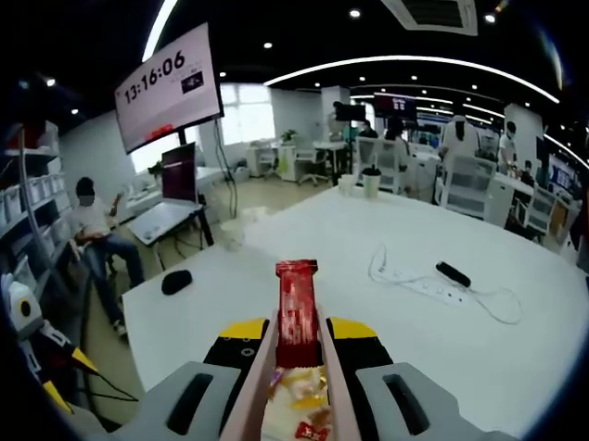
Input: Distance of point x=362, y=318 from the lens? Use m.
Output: 0.338
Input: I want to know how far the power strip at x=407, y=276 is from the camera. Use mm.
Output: 419
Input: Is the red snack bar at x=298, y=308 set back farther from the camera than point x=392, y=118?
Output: no
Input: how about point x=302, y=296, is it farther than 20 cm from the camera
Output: no
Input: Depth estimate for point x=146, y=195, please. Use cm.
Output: 164.7
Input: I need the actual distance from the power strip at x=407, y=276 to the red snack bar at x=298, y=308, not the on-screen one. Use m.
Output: 0.416
